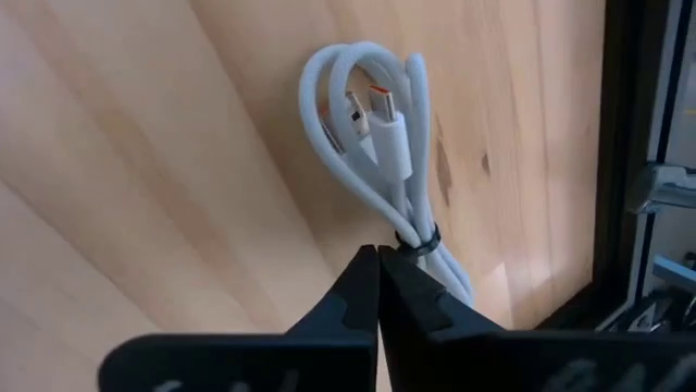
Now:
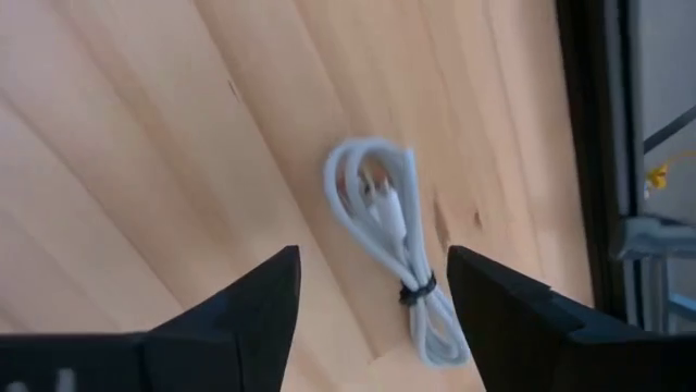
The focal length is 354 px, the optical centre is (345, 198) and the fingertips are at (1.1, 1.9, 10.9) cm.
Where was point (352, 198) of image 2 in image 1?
[340, 128]
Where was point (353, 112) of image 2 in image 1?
[340, 12]
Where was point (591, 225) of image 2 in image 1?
[608, 172]
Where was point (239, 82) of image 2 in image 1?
out of view
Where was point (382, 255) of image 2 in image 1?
[377, 203]
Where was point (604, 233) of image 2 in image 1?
[622, 181]
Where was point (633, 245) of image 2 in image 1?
[658, 194]
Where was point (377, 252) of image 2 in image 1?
[372, 199]
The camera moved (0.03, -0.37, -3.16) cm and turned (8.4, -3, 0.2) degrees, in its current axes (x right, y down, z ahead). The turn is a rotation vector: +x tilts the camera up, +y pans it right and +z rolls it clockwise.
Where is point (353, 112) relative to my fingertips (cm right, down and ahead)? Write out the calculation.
Match in image 1: (340, 12)
Lens distortion: small
Corrected for the turn = (340, 12) rotated by (-8.4, 3, -0.2) degrees = (358, 74)
Parallax in y = 74 - 112 = -38 px
Pixels from centre = 74 - 198 = -124 px
Depth = (focal length * move down - pixels from centre * move ahead) / parallax = (354 * (-0.37) - (-124) * (-3.16)) / (-38) = (-130.98 - 391.84) / (-38) = -522.82 / (-38) = 13.8 cm
Right of the camera = (x - centre x) * depth / focal length = (353 - 345) * 13.8 / 354 = 0.3 cm
Down from the camera = (y - centre y) * depth / focal length = (112 - 198) * 13.8 / 354 = -3.4 cm
Offset = (right, down, depth) - fingertips = (0.3, -3.4, 13.8) - (1.1, 1.9, 10.9) = (-0.8, -5.3, 2.9) cm
Between the fingers? no
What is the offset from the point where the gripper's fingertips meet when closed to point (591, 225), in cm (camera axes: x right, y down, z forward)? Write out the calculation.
Match in image 1: (608, 172)
Lens distortion: small
Corrected for the turn = (608, 172) rotated by (-8.4, 3, -0.2) degrees = (638, 223)
Parallax in x = 638 - 591 = 47 px
Pixels from centre = 638 - 345 = 293 px
Depth = (focal length * move right - pixels from centre * move ahead) / parallax = (354 * 0.03 - 293 * (-3.16)) / 47 = (10.62 - (-925.88)) / 47 = 936.5 / 47 = 19.9 cm
Right of the camera ≈ 14.0 cm
Down from the camera ≈ 1.6 cm
Offset = (right, down, depth) - fingertips = (14.0, 1.6, 19.9) - (1.1, 1.9, 10.9) = (12.9, -0.3, 9.0) cm
Between the fingers? no
